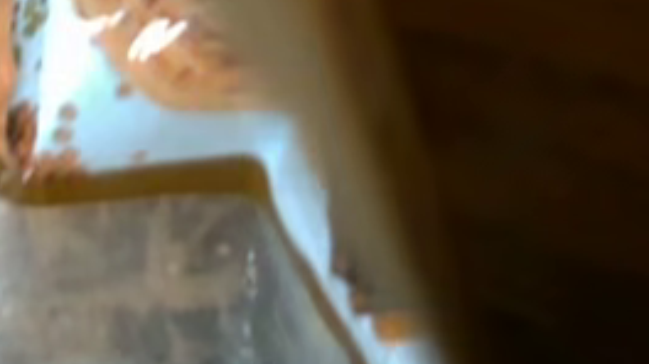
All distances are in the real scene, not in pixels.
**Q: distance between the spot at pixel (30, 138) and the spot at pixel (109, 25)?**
About 1.7 cm, straight-line.

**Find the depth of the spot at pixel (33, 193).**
It's about 8.8 cm away.

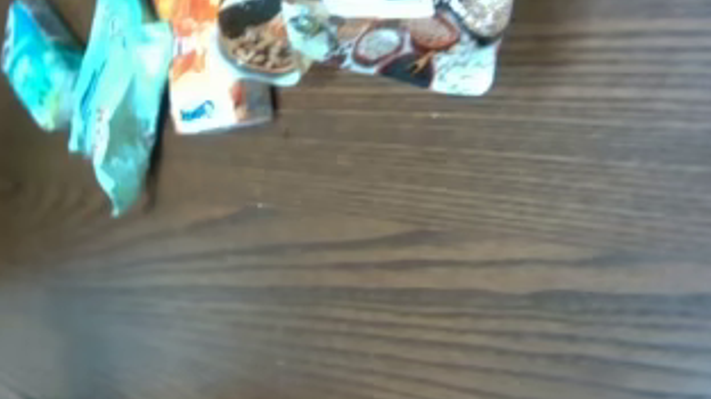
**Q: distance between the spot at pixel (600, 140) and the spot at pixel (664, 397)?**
About 8.8 cm, straight-line.

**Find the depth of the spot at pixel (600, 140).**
It's about 25.8 cm away.

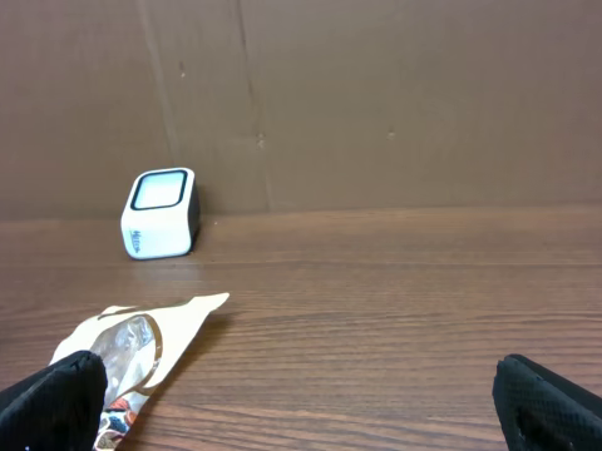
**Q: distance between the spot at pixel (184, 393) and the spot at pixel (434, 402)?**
About 19.6 cm, straight-line.

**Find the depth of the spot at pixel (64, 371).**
It's about 8.1 cm away.

